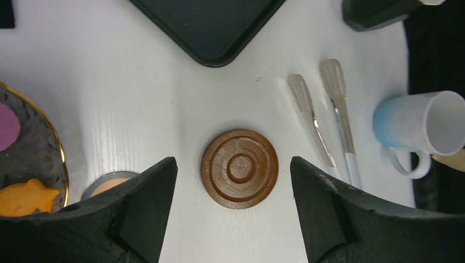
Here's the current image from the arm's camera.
How much approach distance remains between the fingertips and the brown saucer at (239, 159) in mm? Tell me briefly.
96 mm along the approach axis.
Could you tell me how far to the left or right the brown saucer at (239, 159) is from the fingers in mm? Tell me briefly.
About 8 mm right, I think.
How far ahead of the fingertips, along the gripper's axis, is the pink round pastry at (10, 126) in mm? Tell me briefly.
Approx. 74 mm.
Which direction, left or right, aligns the end effector with the pink round pastry at (10, 126)? Tell me briefly.
Should be left.
